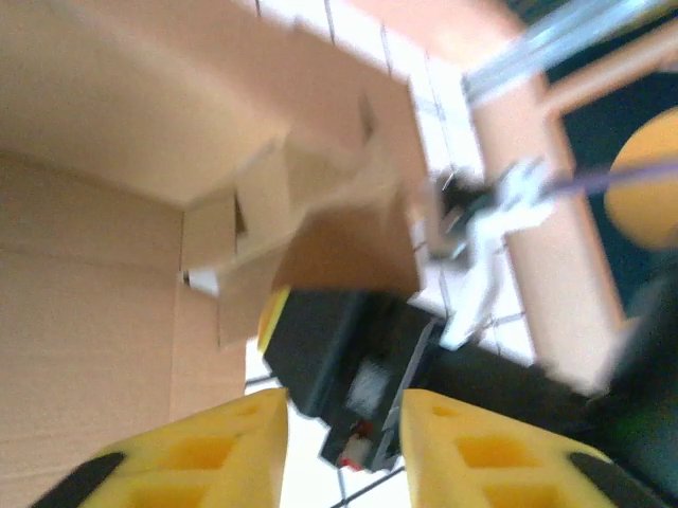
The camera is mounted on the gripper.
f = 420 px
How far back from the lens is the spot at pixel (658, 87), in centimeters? 53.1 cm.
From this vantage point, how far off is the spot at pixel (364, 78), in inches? 15.2 in.
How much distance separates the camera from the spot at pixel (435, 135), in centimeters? 56.4 cm.
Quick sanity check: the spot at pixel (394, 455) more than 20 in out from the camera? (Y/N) N.
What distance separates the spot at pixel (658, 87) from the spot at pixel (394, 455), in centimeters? 61.4 cm.
